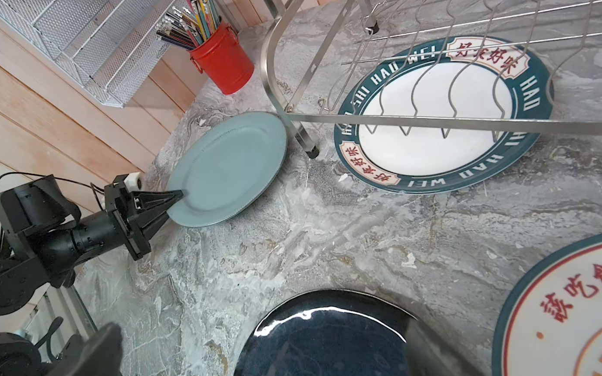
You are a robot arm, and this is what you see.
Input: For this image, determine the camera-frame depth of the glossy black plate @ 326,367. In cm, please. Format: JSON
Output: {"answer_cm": 25.9}
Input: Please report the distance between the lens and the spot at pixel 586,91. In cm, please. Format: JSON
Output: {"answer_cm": 28.9}
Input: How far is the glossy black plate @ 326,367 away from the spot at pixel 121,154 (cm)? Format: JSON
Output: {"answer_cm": 62.7}
